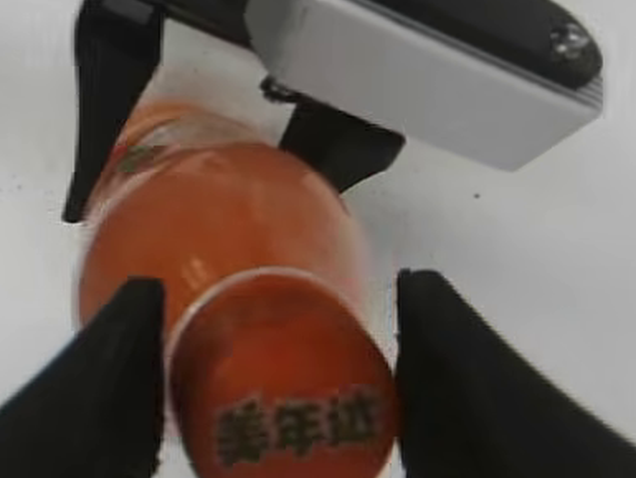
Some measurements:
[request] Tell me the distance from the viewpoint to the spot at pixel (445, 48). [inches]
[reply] 5.8 in
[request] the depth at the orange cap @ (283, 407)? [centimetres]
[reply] 10.5 cm
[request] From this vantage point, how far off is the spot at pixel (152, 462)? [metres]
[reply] 0.115 m
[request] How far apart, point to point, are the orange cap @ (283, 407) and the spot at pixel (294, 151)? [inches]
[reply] 6.6 in
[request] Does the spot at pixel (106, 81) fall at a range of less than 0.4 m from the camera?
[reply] Yes
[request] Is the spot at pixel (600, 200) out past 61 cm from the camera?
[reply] No
